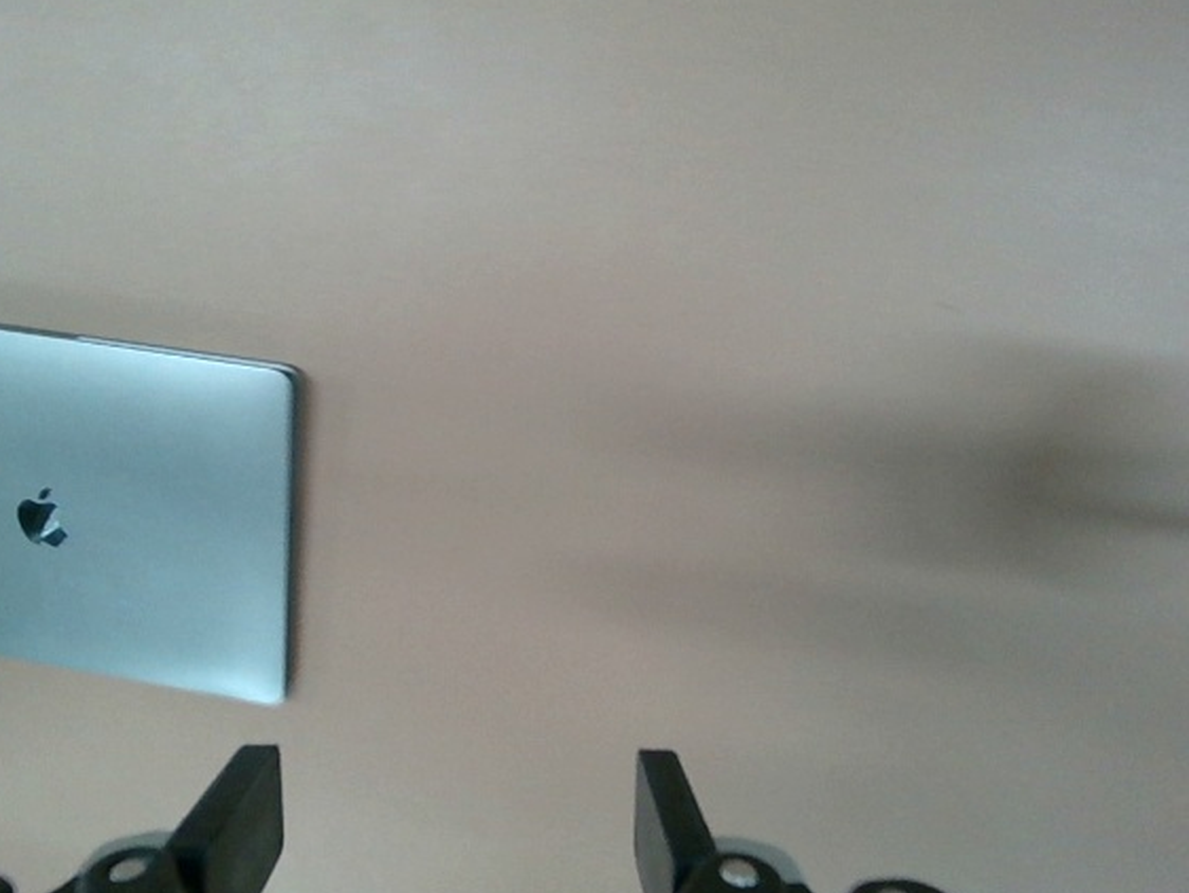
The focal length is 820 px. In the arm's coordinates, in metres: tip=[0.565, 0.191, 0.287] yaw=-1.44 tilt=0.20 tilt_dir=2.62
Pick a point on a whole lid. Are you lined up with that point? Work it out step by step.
Whole lid: pixel (60, 527)
Where the gripper would land: (557, 449)
Offset right in the picture ~ -0.293 m
Offset up in the picture ~ -0.048 m
Picture right, in the arm's axes = (cos(yaw), sin(yaw)) = (cos(-1.44), sin(-1.44)) = (0.130, -0.991)
Picture up, in the arm's axes = (-sin(yaw), cos(yaw)) = (0.991, 0.130)
Move = offset right * picture right + offset up * picture up = -0.293 * (0.130, -0.991) + (-0.048) * (0.991, 0.130) = (-0.086, 0.284) m
Goal = tip + move = (0.565, 0.191) + (-0.086, 0.284) = (0.479, 0.475) m
Distance to move = sqrt((-0.086)**2 + 0.284**2) = 0.297 m
Lined up (within 0.02 m)? 0.297 >= 0.02, so no
